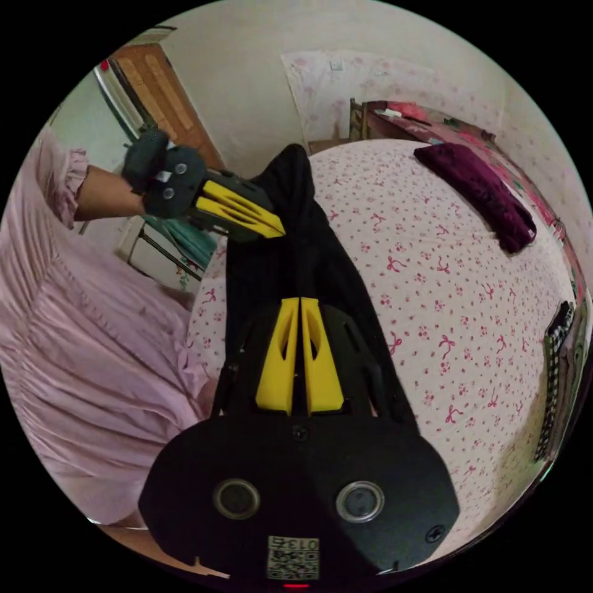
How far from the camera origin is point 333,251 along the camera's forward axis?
1.022 ft

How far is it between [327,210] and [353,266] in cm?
17.4

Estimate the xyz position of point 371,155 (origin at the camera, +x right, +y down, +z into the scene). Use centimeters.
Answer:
(26.7, -50.5, 44.9)

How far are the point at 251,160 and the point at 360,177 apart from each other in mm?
2032

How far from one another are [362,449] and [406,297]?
0.30 m

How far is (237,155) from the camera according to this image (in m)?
1.62

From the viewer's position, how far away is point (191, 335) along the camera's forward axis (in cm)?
33.2

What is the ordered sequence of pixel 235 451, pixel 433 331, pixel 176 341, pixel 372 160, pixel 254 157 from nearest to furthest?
pixel 235 451 < pixel 433 331 < pixel 176 341 < pixel 372 160 < pixel 254 157

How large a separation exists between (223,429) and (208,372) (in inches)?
11.82

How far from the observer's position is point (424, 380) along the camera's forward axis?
0.22m

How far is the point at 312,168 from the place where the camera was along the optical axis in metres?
0.46

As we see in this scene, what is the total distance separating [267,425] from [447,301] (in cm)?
36.3

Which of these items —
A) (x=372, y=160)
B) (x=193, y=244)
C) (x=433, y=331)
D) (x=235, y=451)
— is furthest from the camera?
(x=193, y=244)

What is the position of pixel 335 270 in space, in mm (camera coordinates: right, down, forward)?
(71, -54, 297)

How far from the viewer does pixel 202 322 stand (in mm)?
337

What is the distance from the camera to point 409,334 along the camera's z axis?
0.829 ft

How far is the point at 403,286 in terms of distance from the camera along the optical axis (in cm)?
28.3

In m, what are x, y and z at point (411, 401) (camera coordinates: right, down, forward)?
(0.186, 0.159, 0.215)

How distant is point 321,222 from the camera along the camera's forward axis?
1.140 ft

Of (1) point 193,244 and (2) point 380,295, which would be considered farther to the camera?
(1) point 193,244

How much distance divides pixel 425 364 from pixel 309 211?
14.74 inches

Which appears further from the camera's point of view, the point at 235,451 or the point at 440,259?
the point at 440,259
